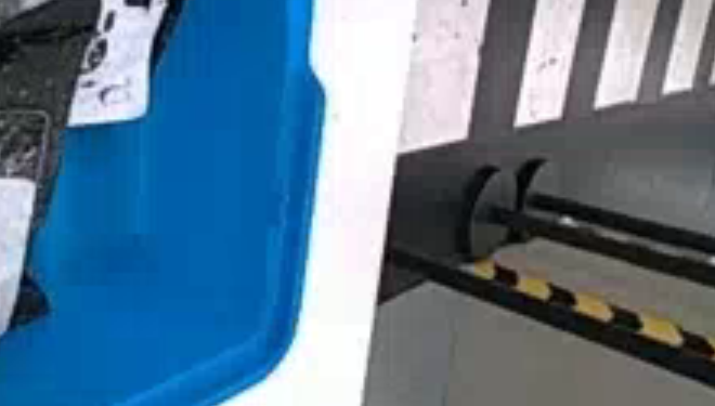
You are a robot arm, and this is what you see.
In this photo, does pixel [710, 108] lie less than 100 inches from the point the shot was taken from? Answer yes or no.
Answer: No
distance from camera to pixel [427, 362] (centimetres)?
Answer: Depth: 246.6 centimetres.
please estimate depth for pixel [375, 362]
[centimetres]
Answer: 218.1 centimetres, roughly.
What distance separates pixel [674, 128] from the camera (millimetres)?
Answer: I'd say 4287 millimetres.
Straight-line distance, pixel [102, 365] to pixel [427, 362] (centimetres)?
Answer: Straight line: 229.6 centimetres.
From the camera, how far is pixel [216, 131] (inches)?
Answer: Looks like 10.7 inches.
